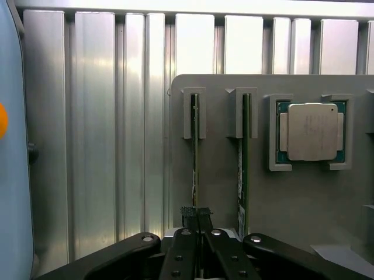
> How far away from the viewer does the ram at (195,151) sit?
167 millimeters
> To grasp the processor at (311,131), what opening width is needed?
52 millimeters
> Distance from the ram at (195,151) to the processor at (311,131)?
88 millimeters
